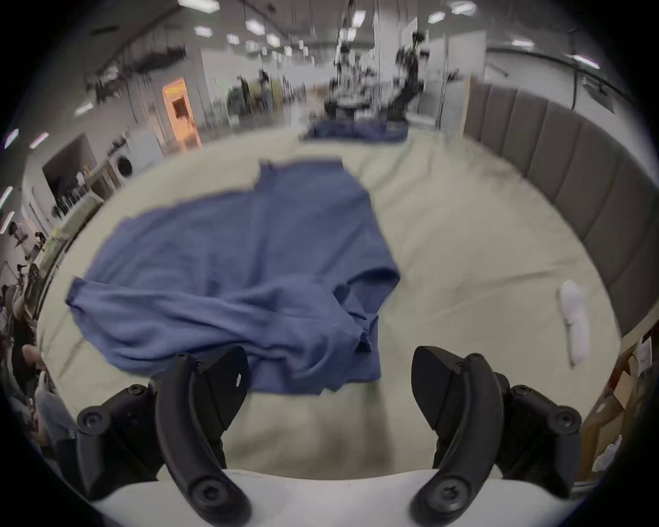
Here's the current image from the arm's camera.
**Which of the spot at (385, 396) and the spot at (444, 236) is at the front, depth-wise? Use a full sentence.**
The spot at (385, 396) and the spot at (444, 236) differ in depth, and the closer of them is the spot at (385, 396).

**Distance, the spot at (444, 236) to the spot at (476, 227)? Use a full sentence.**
Measured point to point, the spot at (444, 236) and the spot at (476, 227) are 7.4 centimeters apart.

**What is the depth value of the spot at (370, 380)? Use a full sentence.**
Seen from the camera, the spot at (370, 380) lies at a depth of 12.8 centimeters.

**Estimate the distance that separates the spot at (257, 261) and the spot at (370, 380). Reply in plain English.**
Straight-line distance, the spot at (257, 261) to the spot at (370, 380): 15.7 centimeters.

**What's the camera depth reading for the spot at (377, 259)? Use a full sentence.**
From the look of it, the spot at (377, 259) is 18.7 centimeters from the camera.

